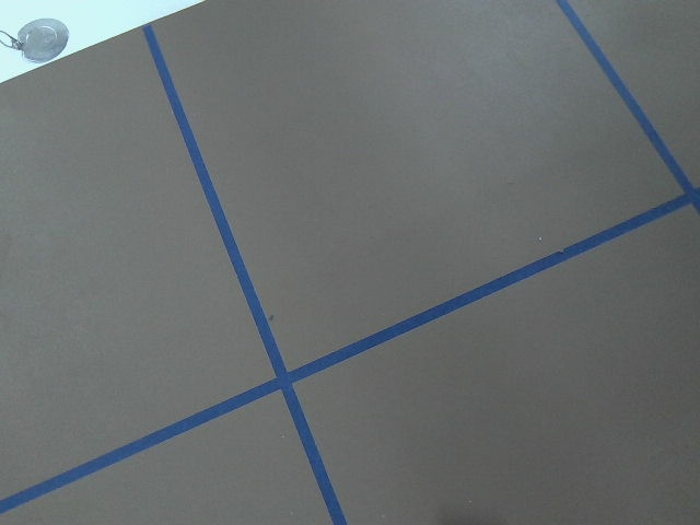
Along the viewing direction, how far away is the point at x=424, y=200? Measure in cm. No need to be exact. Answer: 47
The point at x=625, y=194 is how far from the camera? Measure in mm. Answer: 463
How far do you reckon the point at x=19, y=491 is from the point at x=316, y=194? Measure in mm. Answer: 360
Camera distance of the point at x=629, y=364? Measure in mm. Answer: 425
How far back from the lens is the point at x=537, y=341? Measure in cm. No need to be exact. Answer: 43
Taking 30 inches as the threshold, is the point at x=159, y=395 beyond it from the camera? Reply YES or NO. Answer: NO.
